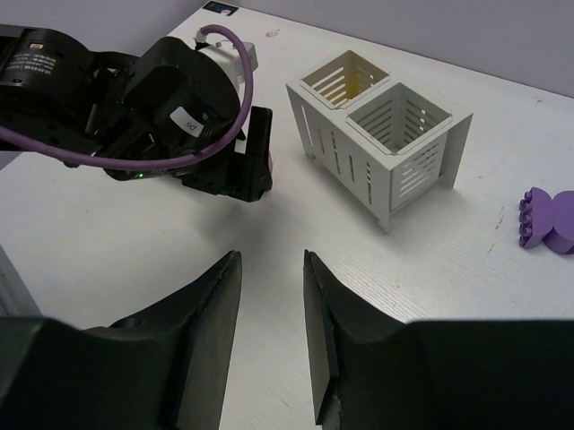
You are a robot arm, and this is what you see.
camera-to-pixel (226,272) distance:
116 mm
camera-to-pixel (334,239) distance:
456 mm
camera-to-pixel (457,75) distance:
546 mm
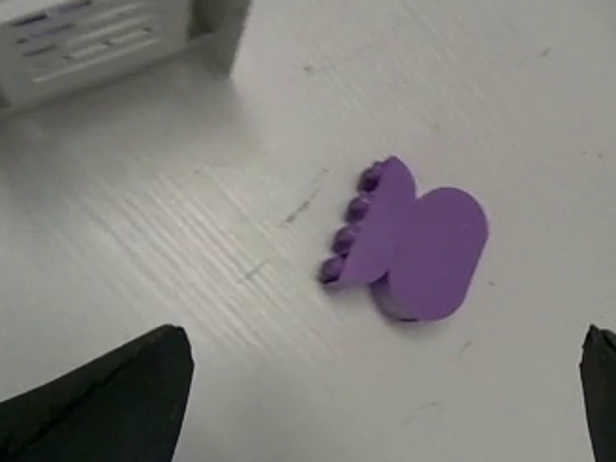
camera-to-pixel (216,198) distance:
348 mm
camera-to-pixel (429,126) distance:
371 mm
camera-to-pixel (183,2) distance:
279 mm
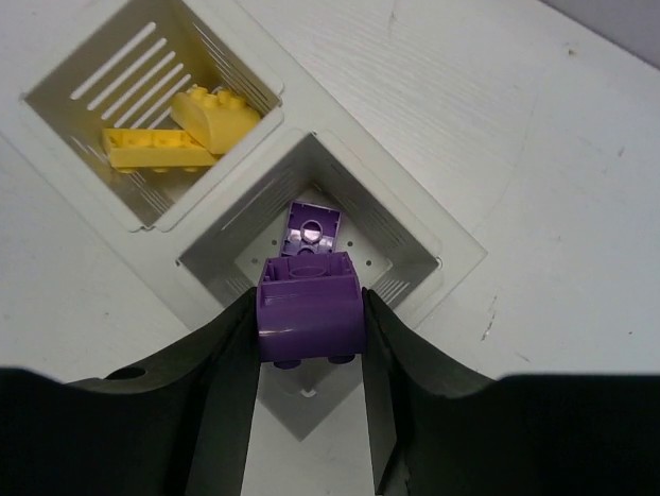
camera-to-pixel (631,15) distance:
279 mm
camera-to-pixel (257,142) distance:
167 mm
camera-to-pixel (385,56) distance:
302 mm
